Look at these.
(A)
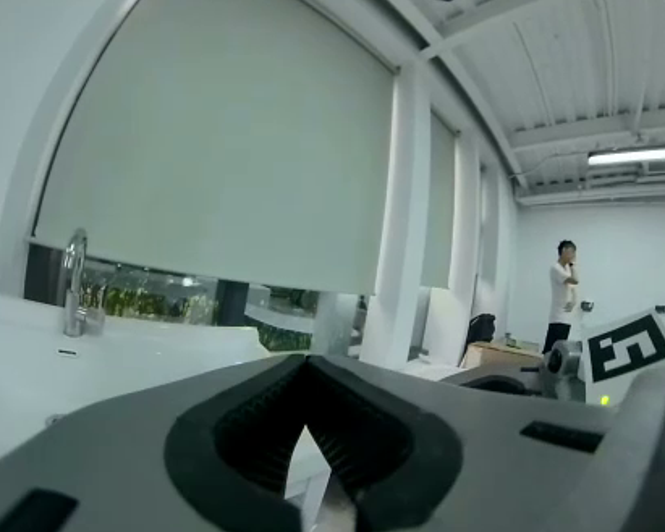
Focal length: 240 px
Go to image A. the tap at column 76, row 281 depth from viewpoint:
0.379 m.
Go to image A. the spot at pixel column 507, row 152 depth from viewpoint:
2.462 m.
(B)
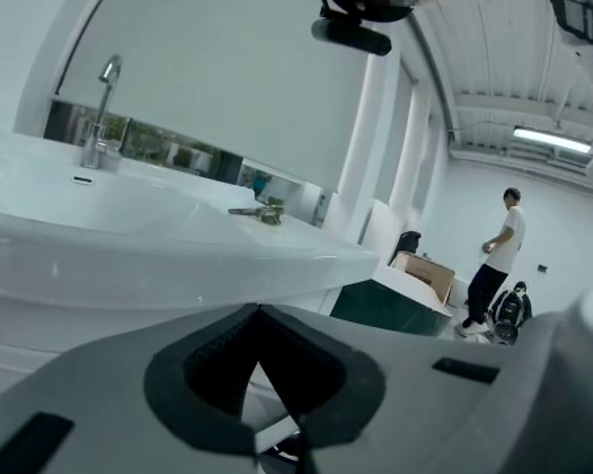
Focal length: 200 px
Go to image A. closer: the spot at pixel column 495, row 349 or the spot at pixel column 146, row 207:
The spot at pixel column 146, row 207.
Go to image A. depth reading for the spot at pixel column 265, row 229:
0.935 m.
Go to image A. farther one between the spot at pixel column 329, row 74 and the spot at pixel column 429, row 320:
The spot at pixel column 429, row 320.
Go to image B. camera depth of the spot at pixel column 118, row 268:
0.089 m.
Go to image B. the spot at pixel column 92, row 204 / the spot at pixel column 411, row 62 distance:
2.702 m.
